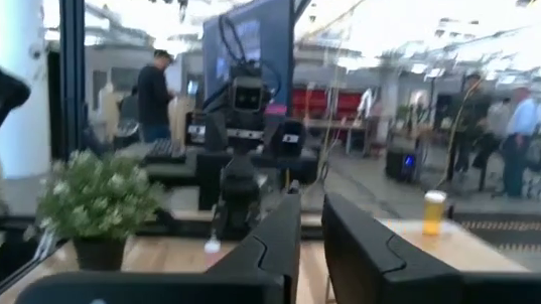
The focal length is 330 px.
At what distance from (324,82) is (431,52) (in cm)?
148.2

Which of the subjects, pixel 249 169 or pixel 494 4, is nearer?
pixel 249 169

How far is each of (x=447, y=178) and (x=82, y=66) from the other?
473.5cm

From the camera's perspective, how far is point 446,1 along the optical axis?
4187mm

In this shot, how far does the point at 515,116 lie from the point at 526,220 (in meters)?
1.626

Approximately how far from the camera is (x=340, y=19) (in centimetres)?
435.0

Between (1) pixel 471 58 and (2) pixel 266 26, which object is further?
(1) pixel 471 58

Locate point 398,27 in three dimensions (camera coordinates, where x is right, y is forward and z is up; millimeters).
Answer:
(1721, 4310, 1672)

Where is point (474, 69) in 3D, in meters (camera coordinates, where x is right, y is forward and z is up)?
(2.720, 4.237, 1.098)

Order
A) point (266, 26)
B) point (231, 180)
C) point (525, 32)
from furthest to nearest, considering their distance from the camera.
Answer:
point (525, 32) > point (266, 26) > point (231, 180)

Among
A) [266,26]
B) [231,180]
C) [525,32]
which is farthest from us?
[525,32]

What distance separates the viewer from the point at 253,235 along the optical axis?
0.243 ft

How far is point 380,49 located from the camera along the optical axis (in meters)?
4.372

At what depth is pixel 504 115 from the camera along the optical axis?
165.39 inches

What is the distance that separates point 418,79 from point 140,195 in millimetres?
4525

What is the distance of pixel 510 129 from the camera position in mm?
4168

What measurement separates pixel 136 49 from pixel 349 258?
183.75 inches

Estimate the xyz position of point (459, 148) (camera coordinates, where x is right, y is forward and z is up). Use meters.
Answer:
(2.588, 4.342, 0.049)

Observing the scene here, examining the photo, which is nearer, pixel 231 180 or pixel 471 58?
pixel 231 180

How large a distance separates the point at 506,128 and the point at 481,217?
1.745 metres

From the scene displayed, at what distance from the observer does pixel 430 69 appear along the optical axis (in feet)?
14.176

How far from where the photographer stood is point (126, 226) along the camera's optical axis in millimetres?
536

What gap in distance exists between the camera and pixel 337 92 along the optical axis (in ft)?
14.667
